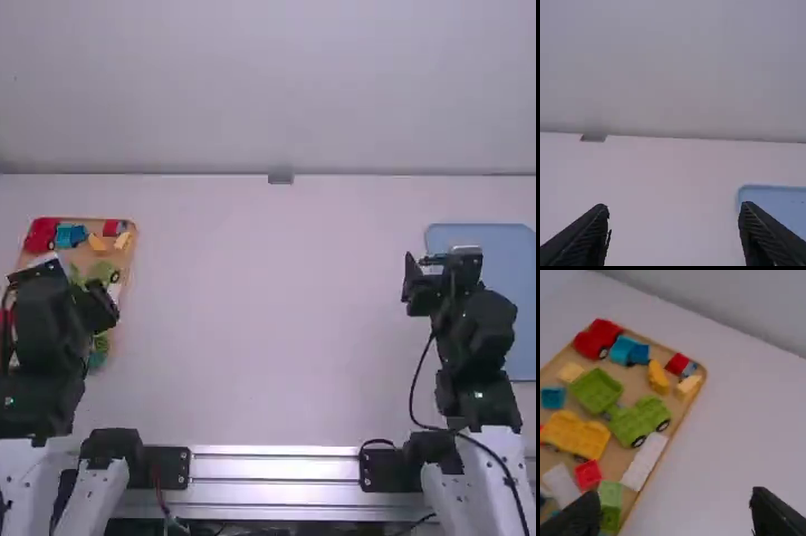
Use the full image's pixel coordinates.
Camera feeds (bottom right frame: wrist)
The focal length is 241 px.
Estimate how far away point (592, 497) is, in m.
0.085
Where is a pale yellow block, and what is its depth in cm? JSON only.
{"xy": [570, 373], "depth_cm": 41.6}
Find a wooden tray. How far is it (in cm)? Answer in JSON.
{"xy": [630, 508], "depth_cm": 33.4}
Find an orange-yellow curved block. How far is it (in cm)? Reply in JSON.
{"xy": [657, 378], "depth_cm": 41.7}
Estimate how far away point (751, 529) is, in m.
0.346
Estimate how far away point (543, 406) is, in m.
0.384
